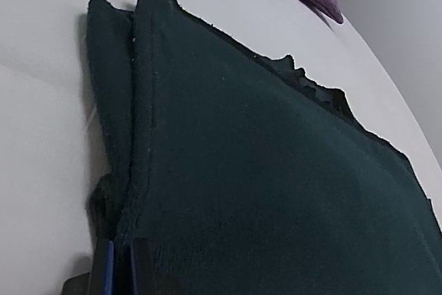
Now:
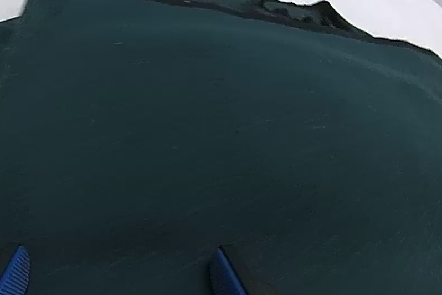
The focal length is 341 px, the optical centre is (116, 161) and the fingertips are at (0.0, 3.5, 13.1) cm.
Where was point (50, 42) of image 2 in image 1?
[173, 55]
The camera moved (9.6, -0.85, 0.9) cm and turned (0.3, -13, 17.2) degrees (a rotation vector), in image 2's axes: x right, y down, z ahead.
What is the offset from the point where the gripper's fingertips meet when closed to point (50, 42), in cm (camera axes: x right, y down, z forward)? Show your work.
Same point in image 1: (173, 55)
Lens distortion: small
Corrected for the turn = (173, 55) rotated by (-0.3, 13, -17.2) degrees = (219, 26)
Disparity in x = 219 - 50 = 169 px
Pixels from centre = 219 - 116 = 103 px
Depth = (focal length · move right - pixels from centre · move ahead) / disparity = (341 · 9.6 - 103 · 0.9) / 169 = (3273.6 - 92.7) / 169 = 3180.9 / 169 = 18.8 cm
Right of the camera ≈ -3.8 cm
Down from the camera ≈ -6.9 cm
Offset = (right, down, depth) - fingertips = (-3.8, -6.9, 18.8) - (0.0, 3.5, 13.1) = (-3.8, -10.4, 5.7) cm
Would the fingertips close on that exact spot? no
